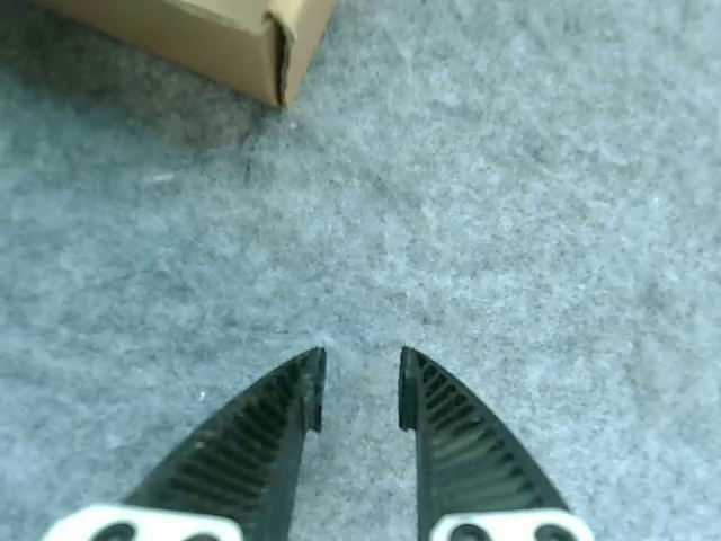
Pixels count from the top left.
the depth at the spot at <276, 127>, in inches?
approximately 5.4 inches
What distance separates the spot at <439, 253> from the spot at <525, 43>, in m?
approximately 0.068 meters
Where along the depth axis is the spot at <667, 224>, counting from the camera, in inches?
approximately 5.9 inches
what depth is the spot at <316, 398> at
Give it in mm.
approximately 109 millimeters
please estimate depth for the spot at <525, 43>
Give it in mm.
approximately 150 millimeters
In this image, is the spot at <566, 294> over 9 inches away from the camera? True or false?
false
